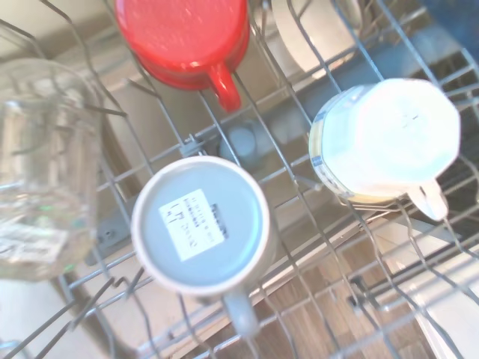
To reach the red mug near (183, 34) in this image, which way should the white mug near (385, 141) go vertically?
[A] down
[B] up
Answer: B
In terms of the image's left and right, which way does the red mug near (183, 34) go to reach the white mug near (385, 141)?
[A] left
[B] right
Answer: B
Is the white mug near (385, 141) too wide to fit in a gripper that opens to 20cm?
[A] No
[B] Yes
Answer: A
